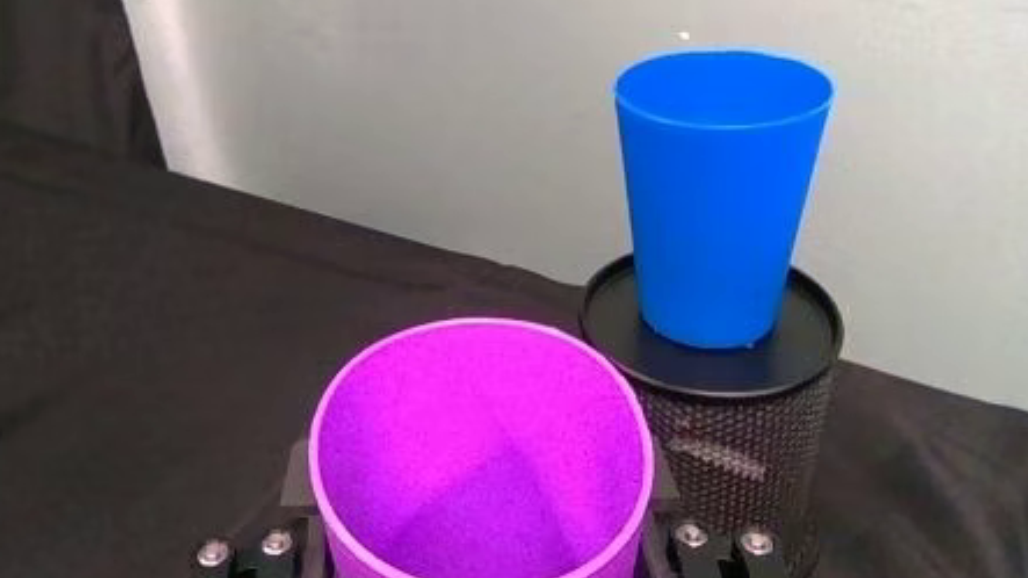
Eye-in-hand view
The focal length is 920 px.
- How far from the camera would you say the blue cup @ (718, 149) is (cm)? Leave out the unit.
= 25.1
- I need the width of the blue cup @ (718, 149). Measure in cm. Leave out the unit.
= 5.0
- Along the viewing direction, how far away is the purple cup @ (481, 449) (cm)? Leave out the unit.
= 16.3
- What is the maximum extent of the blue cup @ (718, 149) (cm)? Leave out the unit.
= 9.5
